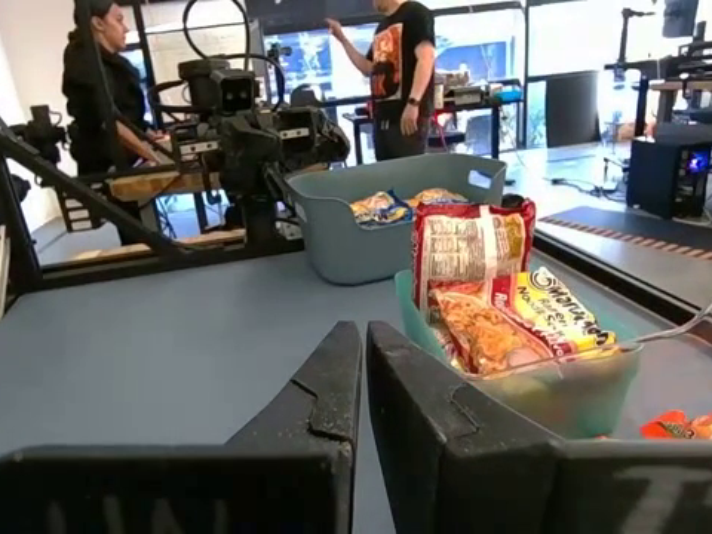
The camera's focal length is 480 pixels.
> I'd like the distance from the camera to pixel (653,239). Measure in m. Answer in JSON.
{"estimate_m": 3.058}
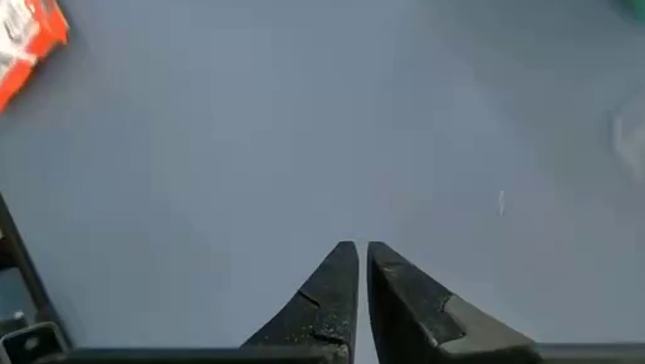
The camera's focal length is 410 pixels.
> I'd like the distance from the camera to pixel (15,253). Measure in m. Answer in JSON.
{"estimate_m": 0.370}
